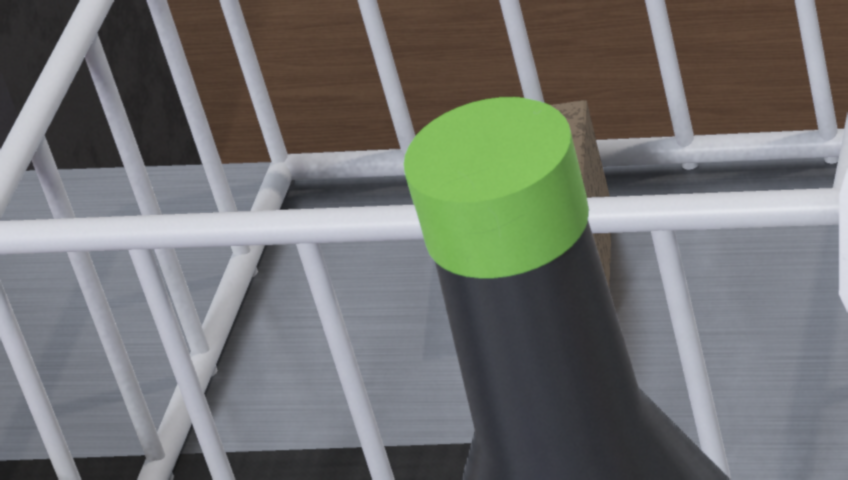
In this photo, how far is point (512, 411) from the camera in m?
0.54

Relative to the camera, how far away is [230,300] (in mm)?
996

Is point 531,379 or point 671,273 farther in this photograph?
point 671,273

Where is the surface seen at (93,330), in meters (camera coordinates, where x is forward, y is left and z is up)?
(1.016, 0.112, -0.031)

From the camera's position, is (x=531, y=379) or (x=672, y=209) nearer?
(x=531, y=379)

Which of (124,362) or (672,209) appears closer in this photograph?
(672,209)

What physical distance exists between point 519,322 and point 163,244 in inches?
11.35

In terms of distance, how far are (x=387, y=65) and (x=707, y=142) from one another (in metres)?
0.11

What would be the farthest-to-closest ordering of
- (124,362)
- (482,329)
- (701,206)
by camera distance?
1. (124,362)
2. (701,206)
3. (482,329)

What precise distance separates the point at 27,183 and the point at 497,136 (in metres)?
0.59

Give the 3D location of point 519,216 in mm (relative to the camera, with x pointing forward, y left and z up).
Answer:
(516, -16, 4)

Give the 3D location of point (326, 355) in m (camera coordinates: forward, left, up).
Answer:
(0.977, 0.032, -0.038)

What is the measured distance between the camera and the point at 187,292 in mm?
962

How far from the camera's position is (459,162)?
0.52 metres

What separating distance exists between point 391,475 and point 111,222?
11.1 cm

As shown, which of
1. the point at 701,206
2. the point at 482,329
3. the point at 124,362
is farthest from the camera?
the point at 124,362

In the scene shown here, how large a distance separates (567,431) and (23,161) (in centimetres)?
33.9

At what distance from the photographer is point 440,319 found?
97.8 cm

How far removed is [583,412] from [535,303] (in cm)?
2.7

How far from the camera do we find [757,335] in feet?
3.07

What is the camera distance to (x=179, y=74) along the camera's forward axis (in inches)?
38.08

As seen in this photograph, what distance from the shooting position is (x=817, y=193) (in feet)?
2.46

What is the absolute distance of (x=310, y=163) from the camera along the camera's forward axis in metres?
1.05
